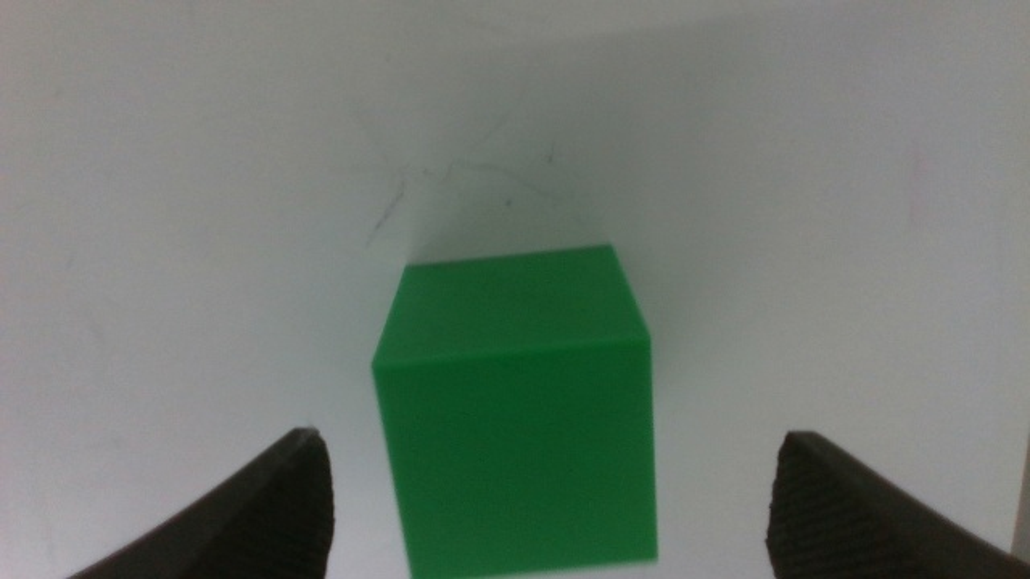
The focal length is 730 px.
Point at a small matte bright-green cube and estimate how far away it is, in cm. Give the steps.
Position in the image: (515, 409)
Edges: (380, 412), (650, 390)
Size in pixels = √((650 − 380)² + (412 − 390)²) = 271 px
Real size ≈ 4.7 cm
Depth = focal length × real size / size in pixels = 730 × 4.7 / 271 = 12.7 cm
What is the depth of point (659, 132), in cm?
15.7
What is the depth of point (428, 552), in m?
0.136
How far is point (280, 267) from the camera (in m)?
0.166
